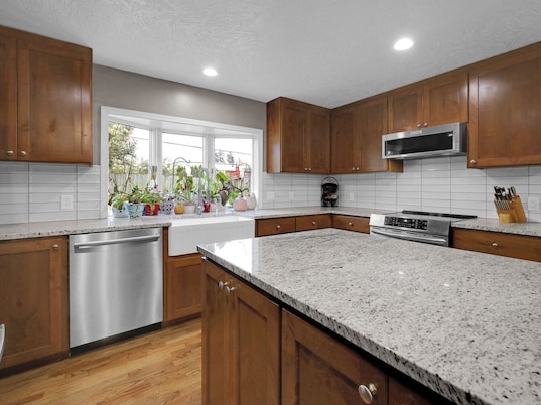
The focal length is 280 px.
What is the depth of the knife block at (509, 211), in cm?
242.4
